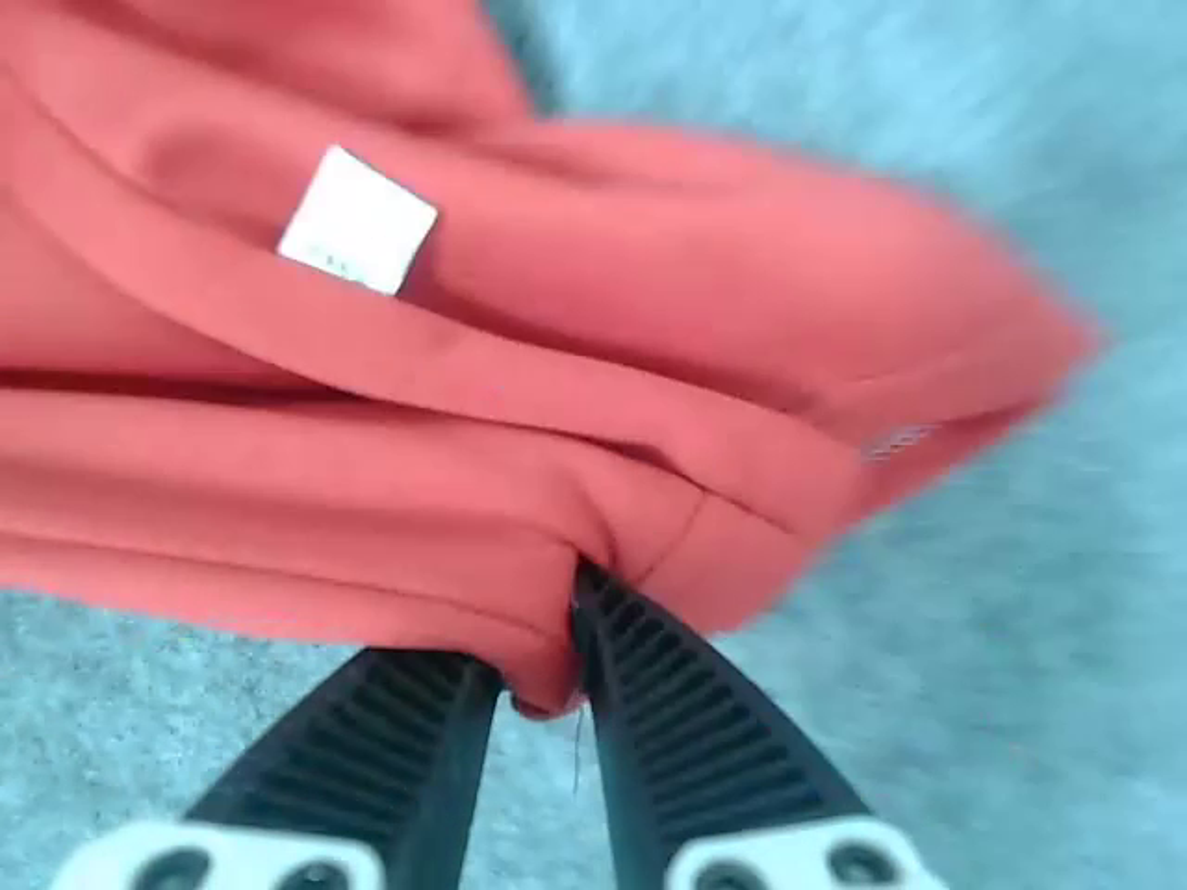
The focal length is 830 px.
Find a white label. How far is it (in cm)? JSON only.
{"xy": [357, 219], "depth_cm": 12.3}
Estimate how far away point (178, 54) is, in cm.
11.7
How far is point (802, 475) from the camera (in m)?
0.139
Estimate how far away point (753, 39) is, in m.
0.135
